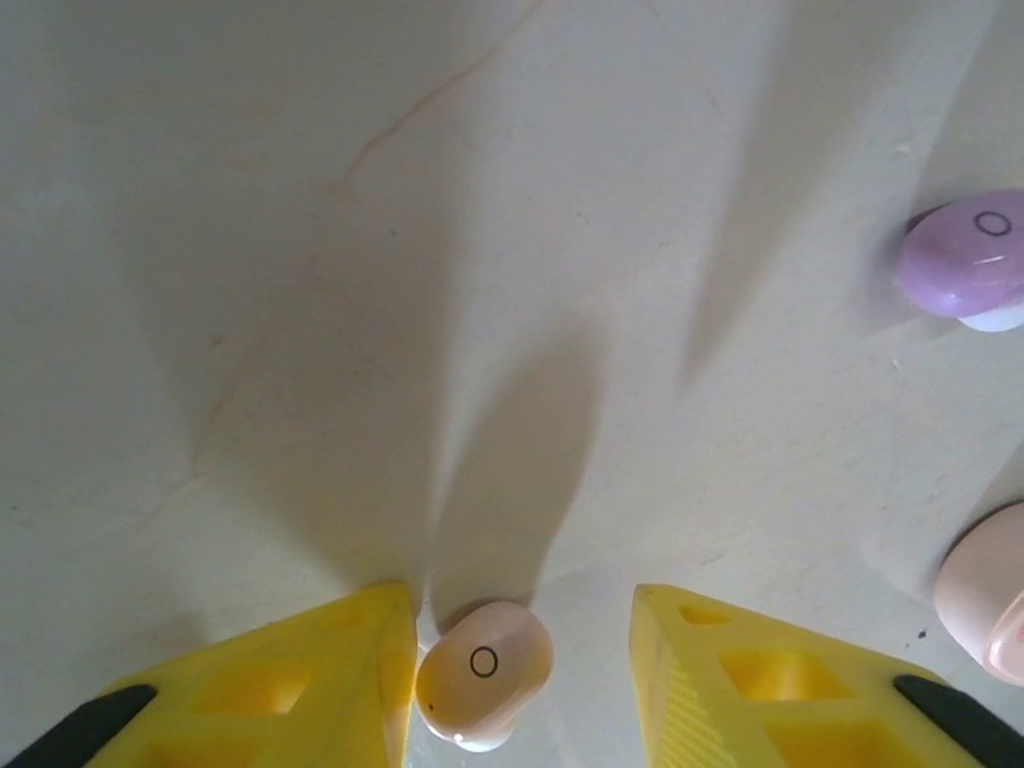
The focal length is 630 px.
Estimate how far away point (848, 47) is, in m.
0.073
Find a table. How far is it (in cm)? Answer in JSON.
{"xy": [320, 240], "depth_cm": 6.4}
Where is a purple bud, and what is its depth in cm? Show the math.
Position in the image: (968, 264)
Endpoints: (959, 200), (959, 320)
Span in pixels = 320 - 200 = 120 px
Physical span ≈ 1.6 cm
Depth = focal length * physical span / span in pixels = 630 * 1.6 / 120 = 8.4 cm
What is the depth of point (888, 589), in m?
0.138
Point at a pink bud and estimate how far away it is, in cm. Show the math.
Position in the image: (485, 690)
Endpoints: (438, 737), (528, 608)
Span in pixels = sqrt((528 - 438)^2 + (737 - 608)^2) = 157 px
Physical span ≈ 2.2 cm
Depth = focal length * physical span / span in pixels = 630 * 2.2 / 157 = 8.8 cm
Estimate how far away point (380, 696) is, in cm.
7.5
